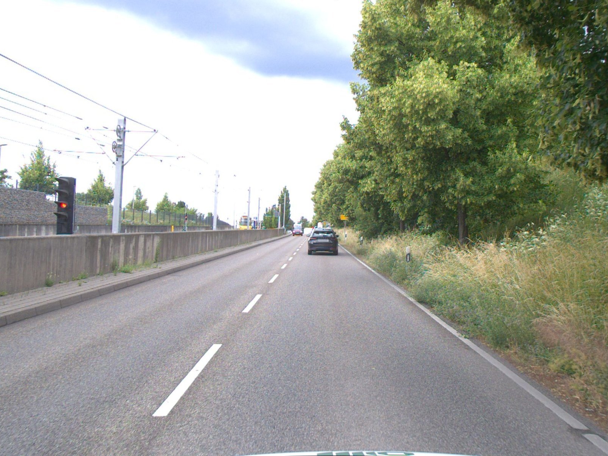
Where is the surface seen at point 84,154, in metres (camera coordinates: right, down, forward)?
(-11.38, -3.66, 32.43)

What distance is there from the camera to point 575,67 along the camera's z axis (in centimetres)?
519

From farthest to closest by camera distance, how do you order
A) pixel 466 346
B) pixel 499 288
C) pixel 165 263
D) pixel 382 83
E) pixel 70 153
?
pixel 70 153, pixel 165 263, pixel 382 83, pixel 499 288, pixel 466 346

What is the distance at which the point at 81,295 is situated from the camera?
1275 cm

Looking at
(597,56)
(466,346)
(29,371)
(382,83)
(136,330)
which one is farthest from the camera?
(382,83)

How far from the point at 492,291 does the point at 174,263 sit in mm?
14621

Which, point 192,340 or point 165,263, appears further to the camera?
point 165,263

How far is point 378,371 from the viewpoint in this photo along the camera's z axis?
6593 mm

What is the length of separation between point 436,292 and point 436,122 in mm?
5614

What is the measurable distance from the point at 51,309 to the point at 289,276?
9252 mm

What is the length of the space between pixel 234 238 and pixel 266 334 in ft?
111

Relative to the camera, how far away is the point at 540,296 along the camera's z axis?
8681 millimetres

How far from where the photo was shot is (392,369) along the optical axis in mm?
6761

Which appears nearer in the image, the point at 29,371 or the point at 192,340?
the point at 29,371

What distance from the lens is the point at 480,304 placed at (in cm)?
933

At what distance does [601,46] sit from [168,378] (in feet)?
16.5

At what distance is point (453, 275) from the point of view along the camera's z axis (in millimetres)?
12459

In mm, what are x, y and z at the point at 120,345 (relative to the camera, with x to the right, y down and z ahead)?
(-2384, 1455, 8123)

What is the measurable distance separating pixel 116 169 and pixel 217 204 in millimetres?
30643

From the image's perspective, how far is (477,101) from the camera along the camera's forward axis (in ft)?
56.7

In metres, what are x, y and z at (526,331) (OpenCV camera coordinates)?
(2.81, 1.25, 7.64)

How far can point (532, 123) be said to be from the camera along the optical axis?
6135mm

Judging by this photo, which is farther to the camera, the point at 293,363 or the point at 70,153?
the point at 70,153
